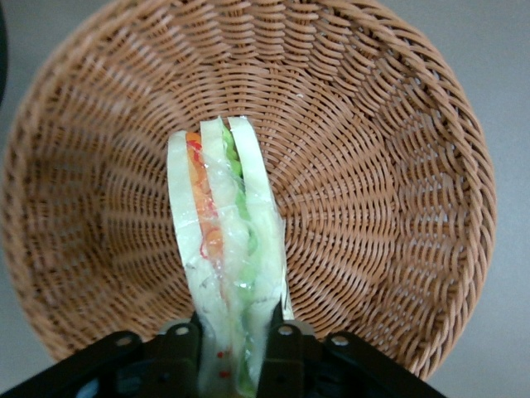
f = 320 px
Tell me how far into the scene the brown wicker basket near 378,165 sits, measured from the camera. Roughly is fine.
9 in
